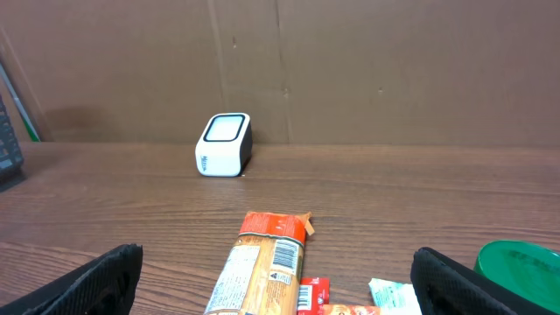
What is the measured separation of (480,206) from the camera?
1.266 ft

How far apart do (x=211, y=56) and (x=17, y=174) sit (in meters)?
0.499

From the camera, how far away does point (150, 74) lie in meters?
0.683

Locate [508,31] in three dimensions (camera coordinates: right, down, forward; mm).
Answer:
(380, -204, 462)

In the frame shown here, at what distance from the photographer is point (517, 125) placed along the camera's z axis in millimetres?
516

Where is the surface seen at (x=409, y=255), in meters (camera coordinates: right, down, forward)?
(0.151, 0.114, 0.324)

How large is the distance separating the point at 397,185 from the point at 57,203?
1.982 ft

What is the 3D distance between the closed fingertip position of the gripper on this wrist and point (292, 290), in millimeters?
202

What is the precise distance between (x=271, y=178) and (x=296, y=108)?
184 millimetres

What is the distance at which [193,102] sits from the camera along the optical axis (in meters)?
0.682

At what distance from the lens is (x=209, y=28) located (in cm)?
59.4

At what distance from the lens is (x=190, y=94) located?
2.211ft

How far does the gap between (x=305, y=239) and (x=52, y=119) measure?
2.921 ft

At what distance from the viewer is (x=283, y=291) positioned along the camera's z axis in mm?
267

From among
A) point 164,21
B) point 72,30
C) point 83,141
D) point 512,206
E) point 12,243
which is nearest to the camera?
point 512,206

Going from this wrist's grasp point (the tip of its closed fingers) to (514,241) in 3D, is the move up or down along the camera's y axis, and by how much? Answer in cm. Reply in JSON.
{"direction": "down", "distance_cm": 3.1}

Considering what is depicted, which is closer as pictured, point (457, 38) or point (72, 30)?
point (457, 38)

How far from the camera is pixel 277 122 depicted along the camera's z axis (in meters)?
0.644

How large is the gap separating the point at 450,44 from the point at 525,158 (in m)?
0.238

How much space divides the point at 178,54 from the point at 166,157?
0.776ft

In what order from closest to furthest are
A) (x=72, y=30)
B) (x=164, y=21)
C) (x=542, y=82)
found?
(x=542, y=82) → (x=164, y=21) → (x=72, y=30)

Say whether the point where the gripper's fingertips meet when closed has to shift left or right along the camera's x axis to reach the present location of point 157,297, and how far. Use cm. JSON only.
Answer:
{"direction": "left", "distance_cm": 13.1}

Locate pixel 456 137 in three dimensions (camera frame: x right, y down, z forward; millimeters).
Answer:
(351, -36, 554)

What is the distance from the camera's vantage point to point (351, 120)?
1.955 feet

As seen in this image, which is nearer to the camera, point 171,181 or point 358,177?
point 358,177

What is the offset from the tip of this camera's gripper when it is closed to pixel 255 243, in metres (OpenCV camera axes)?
(-0.026, 0.065, 0.230)
